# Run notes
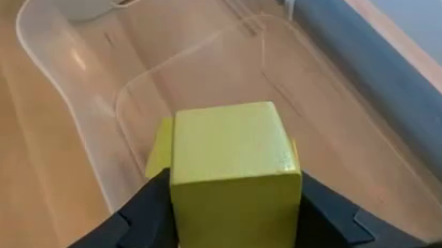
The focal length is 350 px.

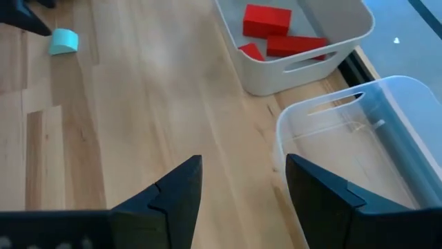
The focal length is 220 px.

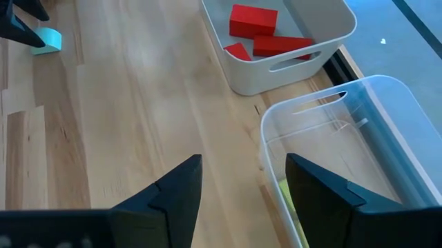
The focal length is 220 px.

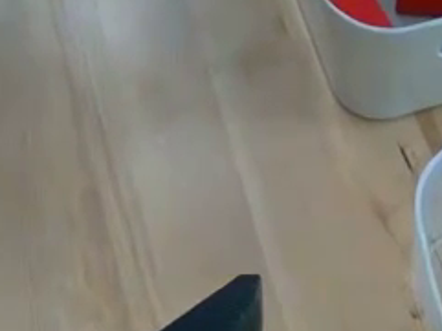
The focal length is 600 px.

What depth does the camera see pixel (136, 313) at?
26.1 cm
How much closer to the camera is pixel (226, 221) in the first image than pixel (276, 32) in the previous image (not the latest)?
23.3 cm
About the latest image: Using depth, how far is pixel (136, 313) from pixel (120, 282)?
1.6 cm
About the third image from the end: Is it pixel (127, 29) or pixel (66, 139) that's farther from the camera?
pixel (127, 29)
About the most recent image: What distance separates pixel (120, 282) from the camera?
26.7 cm
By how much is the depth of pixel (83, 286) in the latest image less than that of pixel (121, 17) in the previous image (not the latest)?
6.7 cm
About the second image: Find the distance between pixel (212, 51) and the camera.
31.3 cm
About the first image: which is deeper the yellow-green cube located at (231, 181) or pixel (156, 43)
pixel (156, 43)
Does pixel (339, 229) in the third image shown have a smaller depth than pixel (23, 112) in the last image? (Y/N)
Y
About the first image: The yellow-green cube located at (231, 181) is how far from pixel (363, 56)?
14.6 cm
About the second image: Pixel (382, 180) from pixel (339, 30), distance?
18.1 cm
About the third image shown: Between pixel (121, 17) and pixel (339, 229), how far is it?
38.3 cm
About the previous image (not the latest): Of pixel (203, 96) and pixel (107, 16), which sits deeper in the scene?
pixel (107, 16)
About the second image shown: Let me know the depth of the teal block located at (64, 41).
31.0 cm
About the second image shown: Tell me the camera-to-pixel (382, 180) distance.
24.4 cm
